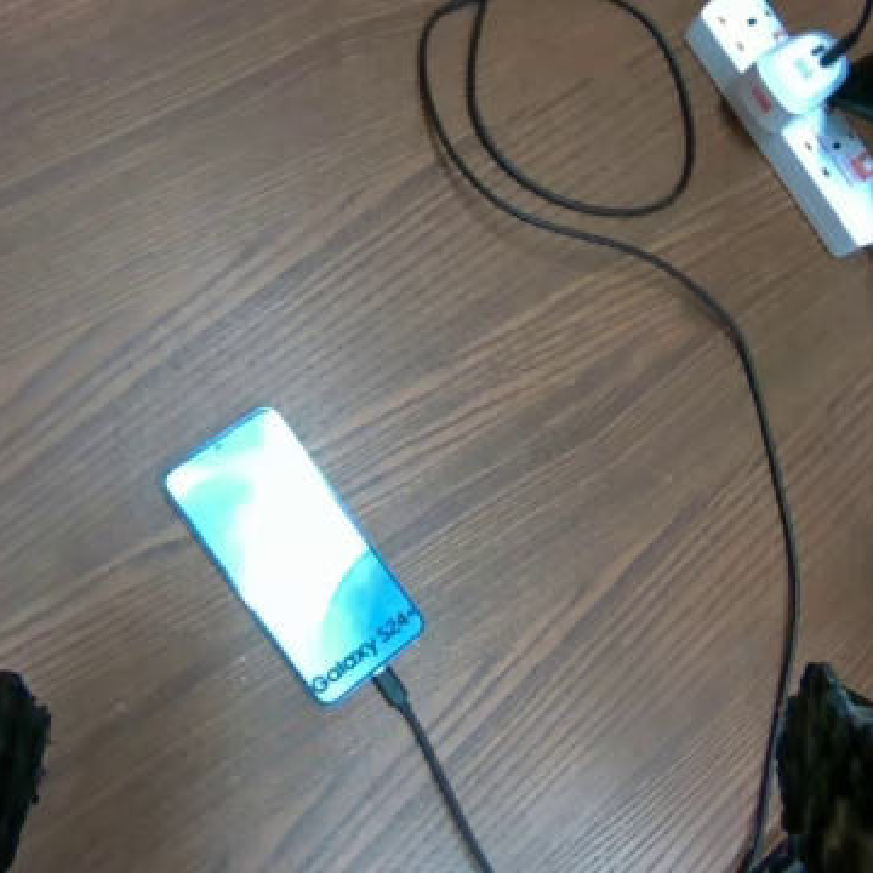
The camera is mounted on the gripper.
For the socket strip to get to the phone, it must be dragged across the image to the left.
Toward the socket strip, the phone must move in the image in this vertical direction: up.
